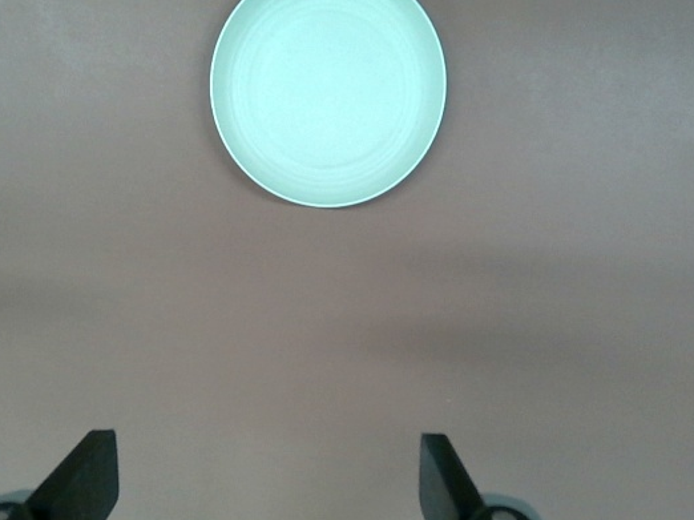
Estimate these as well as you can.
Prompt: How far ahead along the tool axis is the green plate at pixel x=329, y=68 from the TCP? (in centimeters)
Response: 36.4

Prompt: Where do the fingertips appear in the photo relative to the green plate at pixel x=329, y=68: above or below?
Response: Below

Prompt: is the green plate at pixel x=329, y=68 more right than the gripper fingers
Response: Yes

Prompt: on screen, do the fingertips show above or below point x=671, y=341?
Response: Below

